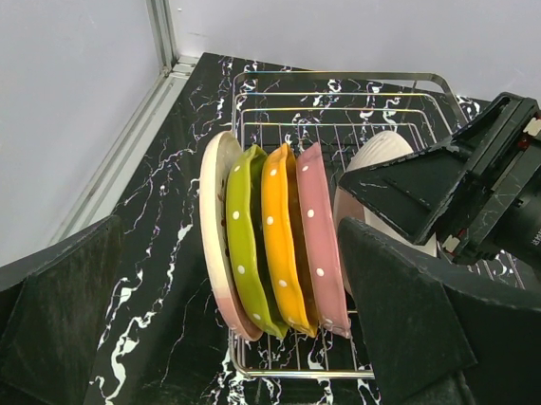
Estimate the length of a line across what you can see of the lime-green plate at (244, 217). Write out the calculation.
Actual size ≈ 15.7 cm
Edge pixels: (242, 155), (263, 330)
Size in the image = sqrt((263 - 242)^2 + (330 - 155)^2) = 176 px
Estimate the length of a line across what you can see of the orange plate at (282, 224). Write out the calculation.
Actual size ≈ 16.1 cm
Edge pixels: (273, 152), (298, 330)
Size in the image = sqrt((298 - 273)^2 + (330 - 152)^2) = 180 px
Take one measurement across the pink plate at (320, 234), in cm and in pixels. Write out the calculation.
Actual size ≈ 16.8 cm
Edge pixels: (306, 150), (335, 333)
Size in the image = sqrt((335 - 306)^2 + (333 - 150)^2) = 185 px
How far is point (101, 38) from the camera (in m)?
0.559
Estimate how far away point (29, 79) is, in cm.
44.5
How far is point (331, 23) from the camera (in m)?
0.635
